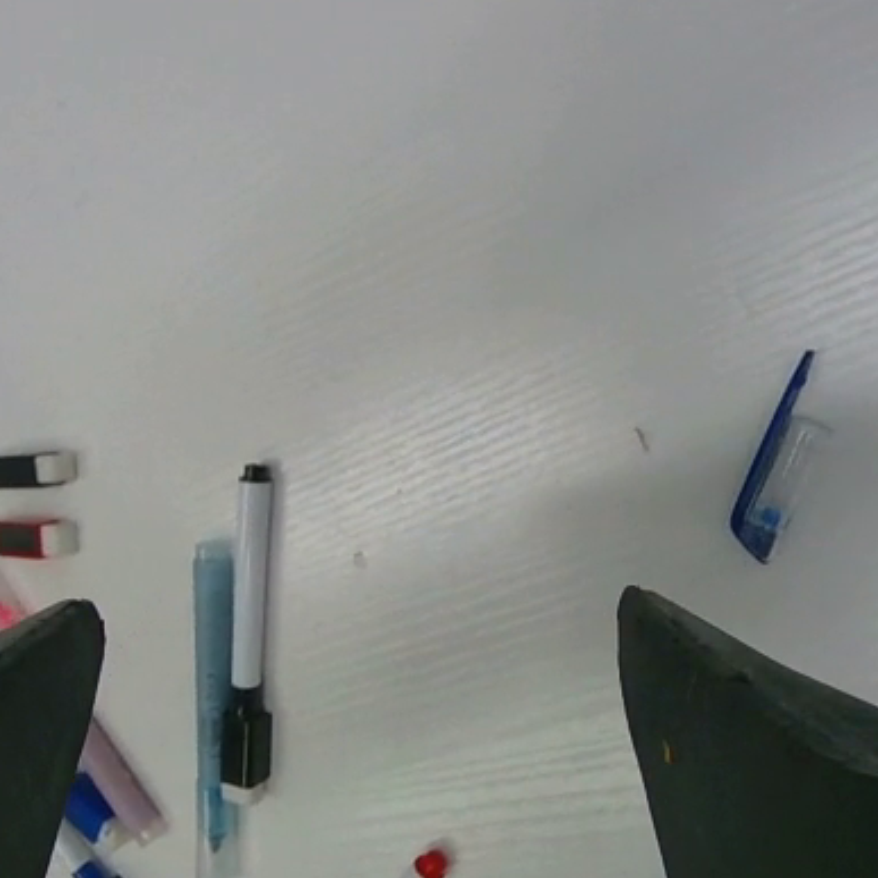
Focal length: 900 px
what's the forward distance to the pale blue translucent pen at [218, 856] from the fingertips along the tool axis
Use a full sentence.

Depth-wise, along the approach, the pale blue translucent pen at [218, 856] lies in front of the fingers by 2.0 cm.

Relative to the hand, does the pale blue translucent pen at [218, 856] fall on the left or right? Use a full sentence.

To center on the pale blue translucent pen at [218, 856], the arm must translate left.

